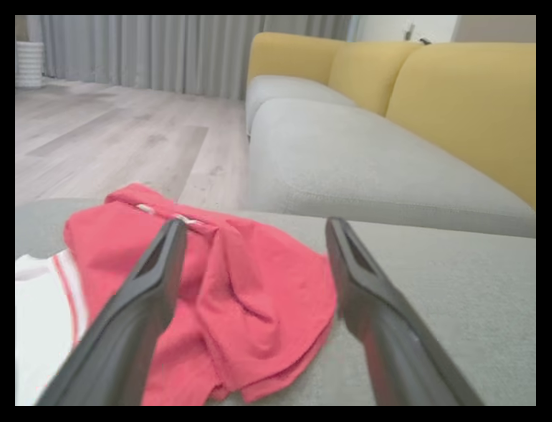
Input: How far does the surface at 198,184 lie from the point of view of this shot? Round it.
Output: around 1.4 m
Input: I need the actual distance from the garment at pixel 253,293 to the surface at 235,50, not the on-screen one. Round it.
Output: around 3.5 m
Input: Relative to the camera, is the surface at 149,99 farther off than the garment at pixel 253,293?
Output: yes
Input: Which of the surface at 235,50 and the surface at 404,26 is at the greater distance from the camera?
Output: the surface at 235,50
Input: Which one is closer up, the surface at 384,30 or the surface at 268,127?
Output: the surface at 268,127
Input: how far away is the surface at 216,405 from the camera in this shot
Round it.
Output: around 0.2 m
